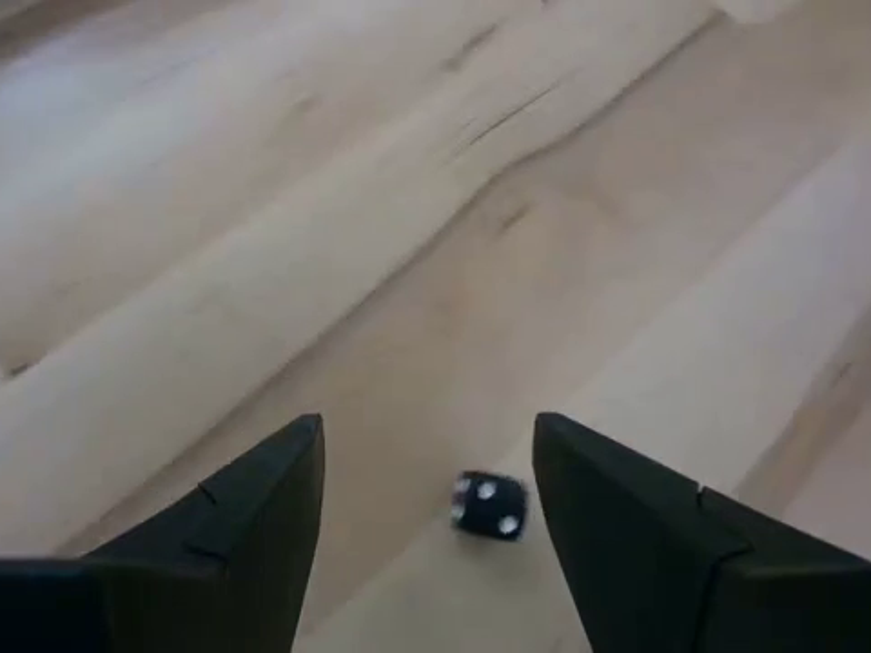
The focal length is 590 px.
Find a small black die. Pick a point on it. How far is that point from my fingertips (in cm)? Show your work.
Where the fingertips would meet: at (435, 435), depth ≈ 11.0 cm
Small black die: at (490, 497), depth ≈ 12.7 cm
Ahead = object depth - fingertip depth = 12.7 - 11.0 = 1.7 cm
Right of the fingertips ≈ 1.4 cm
Down from the fingertips ≈ 1.7 cm
Distance = √(ahead² + right² + down²) = √(1.7² + 1.4² + 1.7²) = 2.8 cm
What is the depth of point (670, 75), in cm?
17.8
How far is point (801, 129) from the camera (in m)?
0.178
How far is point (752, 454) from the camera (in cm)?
14.9
